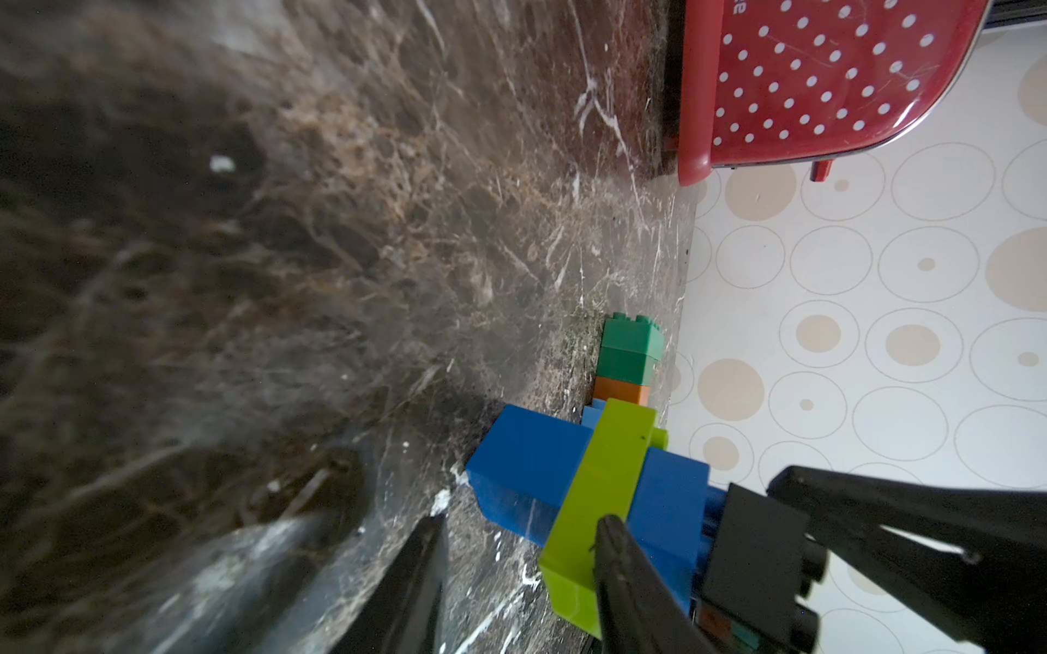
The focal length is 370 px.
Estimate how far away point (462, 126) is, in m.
0.11
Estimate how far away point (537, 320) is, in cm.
17.0
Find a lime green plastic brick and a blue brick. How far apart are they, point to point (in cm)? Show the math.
Lime green plastic brick: pixel (601, 491), depth ~ 11.5 cm
Blue brick: pixel (521, 468), depth ~ 12.8 cm
Difference in the image plane ~ 2.5 cm
Depth difference = 12.8 - 11.5 = 1.3 cm
Total distance = sqrt(difference in the image plane**2 + depth difference**2) = sqrt(2.5**2 + 1.3**2) = 2.8 cm
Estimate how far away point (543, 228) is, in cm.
16.3
